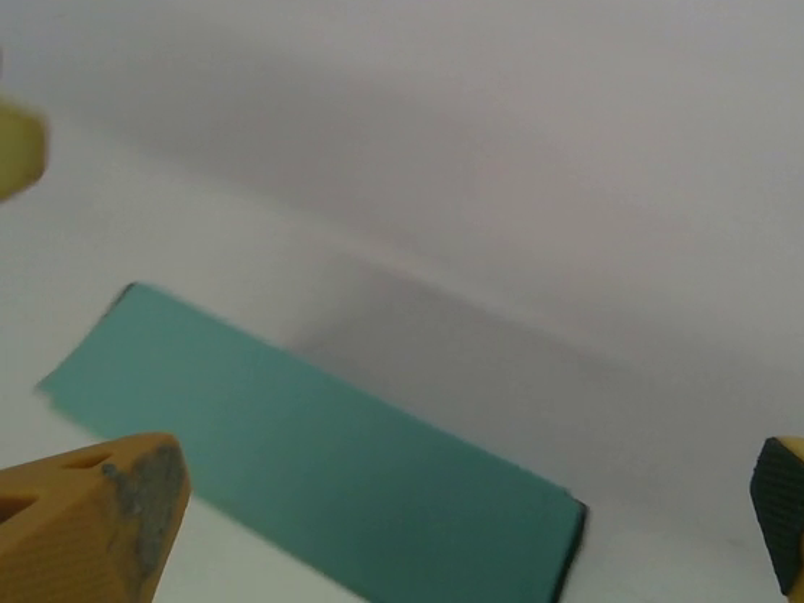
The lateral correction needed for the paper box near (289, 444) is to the left.
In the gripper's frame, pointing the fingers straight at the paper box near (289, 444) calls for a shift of 0.048 metres to the left and 0.039 metres down.
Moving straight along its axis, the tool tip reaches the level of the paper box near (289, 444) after 0.045 metres.
